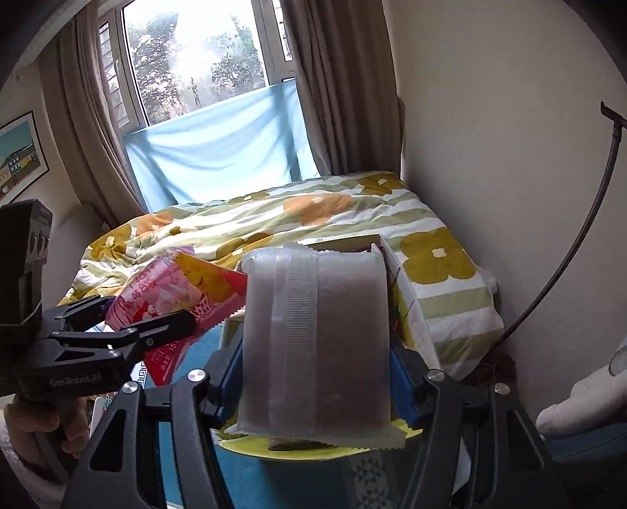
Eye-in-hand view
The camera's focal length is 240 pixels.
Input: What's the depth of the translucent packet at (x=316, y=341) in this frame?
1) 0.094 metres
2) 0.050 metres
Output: 1) 0.094 metres
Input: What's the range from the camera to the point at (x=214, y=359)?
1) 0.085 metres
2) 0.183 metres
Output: 1) 0.085 metres
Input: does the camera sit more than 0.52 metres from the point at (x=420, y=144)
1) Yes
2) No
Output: 1) Yes
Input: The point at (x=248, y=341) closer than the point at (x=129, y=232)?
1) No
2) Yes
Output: 2) Yes
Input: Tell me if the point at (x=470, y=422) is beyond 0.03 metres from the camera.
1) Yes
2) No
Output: 1) Yes
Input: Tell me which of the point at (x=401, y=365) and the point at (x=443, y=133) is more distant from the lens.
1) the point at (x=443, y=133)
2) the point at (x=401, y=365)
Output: 1) the point at (x=443, y=133)
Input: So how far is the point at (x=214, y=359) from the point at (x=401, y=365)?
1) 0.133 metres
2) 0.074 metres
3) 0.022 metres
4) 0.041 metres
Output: 2) 0.074 metres
